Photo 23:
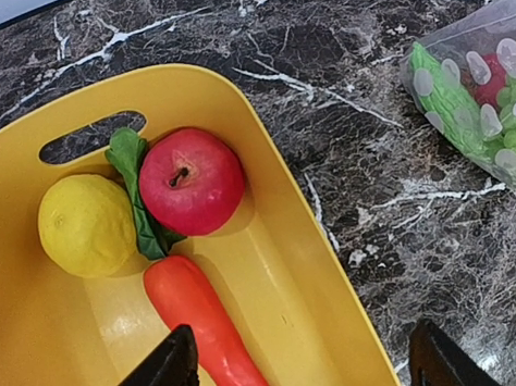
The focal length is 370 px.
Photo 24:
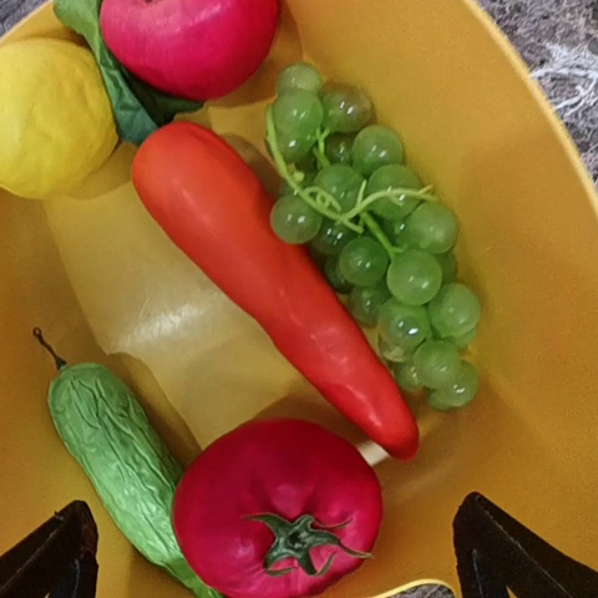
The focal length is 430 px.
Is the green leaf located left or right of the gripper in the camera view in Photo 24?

left

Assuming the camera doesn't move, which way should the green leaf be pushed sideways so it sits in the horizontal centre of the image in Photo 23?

right

